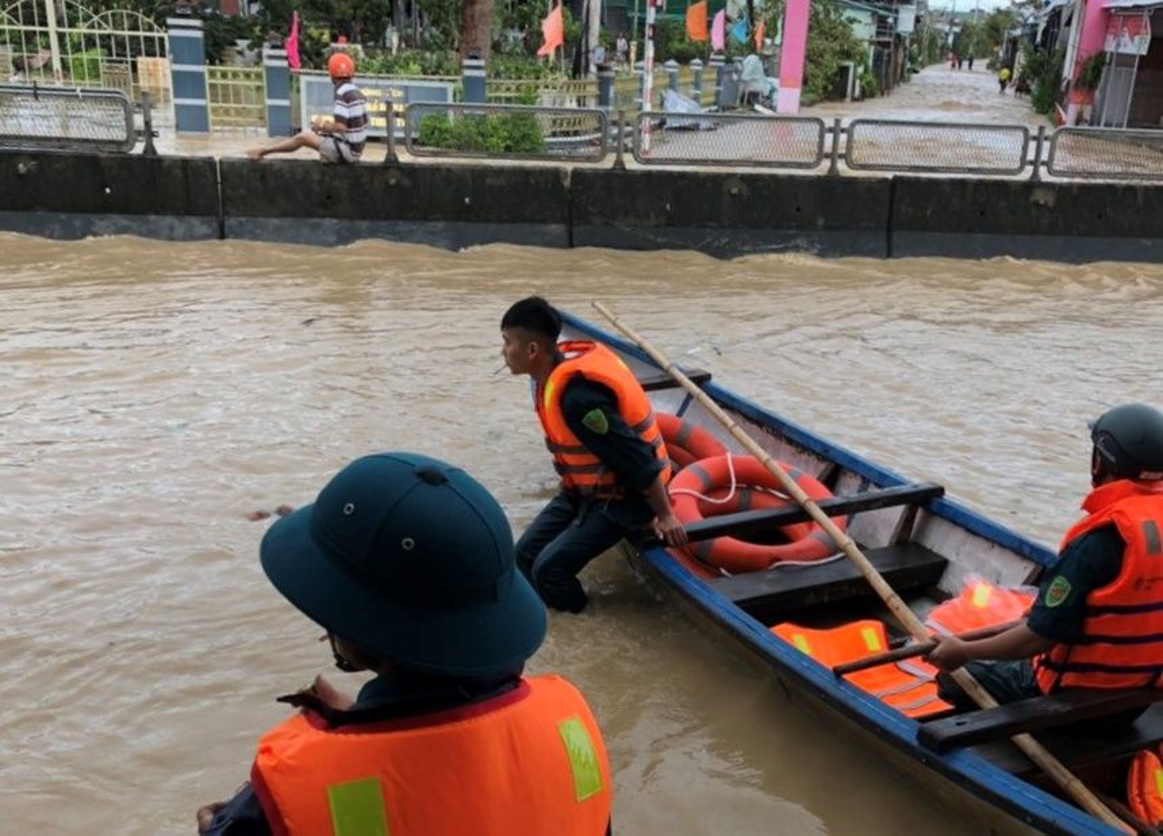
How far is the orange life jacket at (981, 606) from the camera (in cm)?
395.3
